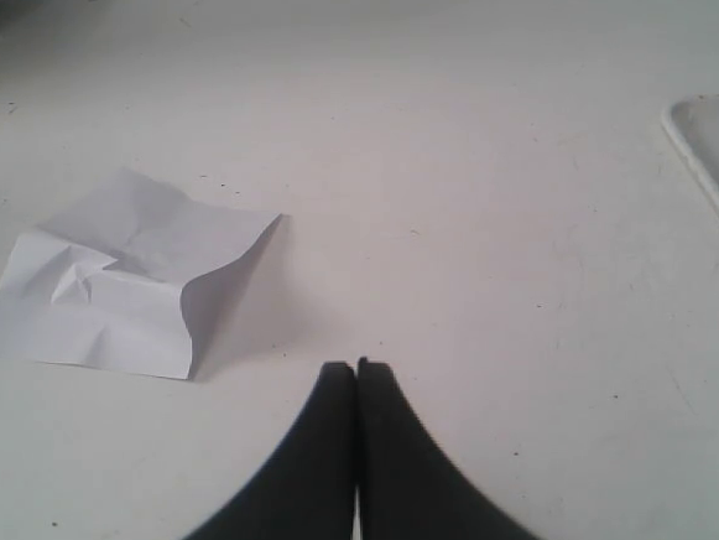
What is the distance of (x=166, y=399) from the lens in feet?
0.875

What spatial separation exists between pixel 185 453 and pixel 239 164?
0.640 ft

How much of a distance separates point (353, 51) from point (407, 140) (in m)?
0.132

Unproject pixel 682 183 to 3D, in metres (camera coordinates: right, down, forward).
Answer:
(0.193, -0.052, 0.369)

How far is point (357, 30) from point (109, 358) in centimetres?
35.9

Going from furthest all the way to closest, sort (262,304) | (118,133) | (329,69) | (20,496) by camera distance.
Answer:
(329,69) → (118,133) → (262,304) → (20,496)

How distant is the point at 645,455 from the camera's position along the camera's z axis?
0.250 meters

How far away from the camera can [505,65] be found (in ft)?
1.551

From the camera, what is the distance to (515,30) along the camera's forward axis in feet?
1.682

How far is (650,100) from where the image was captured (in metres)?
0.434

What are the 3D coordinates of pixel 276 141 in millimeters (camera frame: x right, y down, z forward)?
(-55, -85, 402)

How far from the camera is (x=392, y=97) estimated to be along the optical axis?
44.1 centimetres

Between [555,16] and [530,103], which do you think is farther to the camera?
[555,16]

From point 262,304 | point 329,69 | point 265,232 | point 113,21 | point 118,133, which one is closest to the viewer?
point 262,304

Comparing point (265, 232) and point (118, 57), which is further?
point (118, 57)

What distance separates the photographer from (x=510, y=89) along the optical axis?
44.8cm

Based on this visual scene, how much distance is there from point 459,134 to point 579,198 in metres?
0.092

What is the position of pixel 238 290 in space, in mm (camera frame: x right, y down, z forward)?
(-62, 10, 309)

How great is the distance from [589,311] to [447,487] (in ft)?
0.807

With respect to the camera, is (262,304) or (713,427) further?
(262,304)

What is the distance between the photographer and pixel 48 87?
453mm

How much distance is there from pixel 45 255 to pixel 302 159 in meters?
0.162

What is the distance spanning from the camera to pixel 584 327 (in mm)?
293
